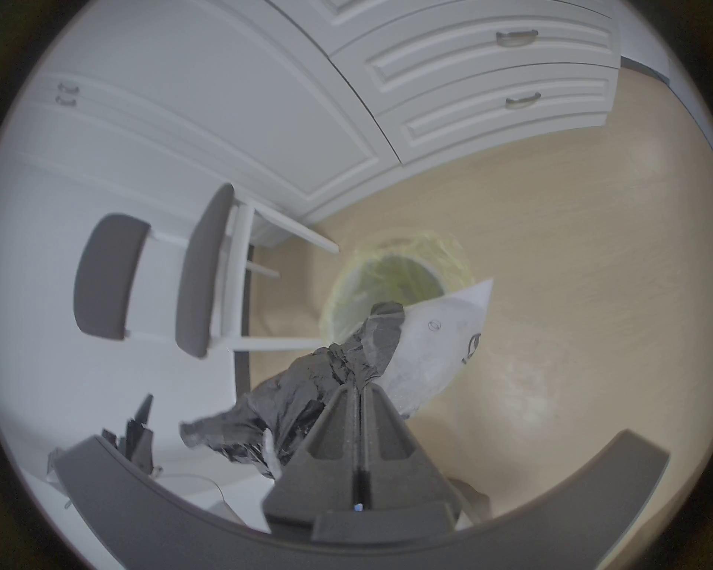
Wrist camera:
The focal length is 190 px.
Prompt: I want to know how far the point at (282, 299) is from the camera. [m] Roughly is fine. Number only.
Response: 0.86

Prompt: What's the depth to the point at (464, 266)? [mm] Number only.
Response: 288

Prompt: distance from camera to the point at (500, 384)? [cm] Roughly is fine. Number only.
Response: 36

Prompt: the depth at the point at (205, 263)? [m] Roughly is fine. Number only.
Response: 0.30

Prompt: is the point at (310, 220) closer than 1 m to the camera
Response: Yes.

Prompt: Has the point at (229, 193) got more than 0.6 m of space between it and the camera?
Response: No.

